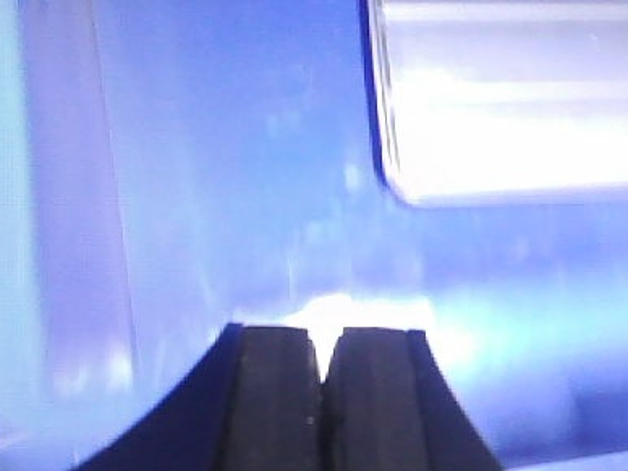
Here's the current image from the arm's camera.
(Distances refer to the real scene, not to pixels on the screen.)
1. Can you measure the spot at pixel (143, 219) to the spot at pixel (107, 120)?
50 millimeters
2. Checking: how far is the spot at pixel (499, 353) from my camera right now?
243 millimeters
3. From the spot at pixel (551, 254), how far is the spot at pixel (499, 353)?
145 millimeters
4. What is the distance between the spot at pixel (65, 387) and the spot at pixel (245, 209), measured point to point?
172 millimeters
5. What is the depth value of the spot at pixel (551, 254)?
374 millimeters
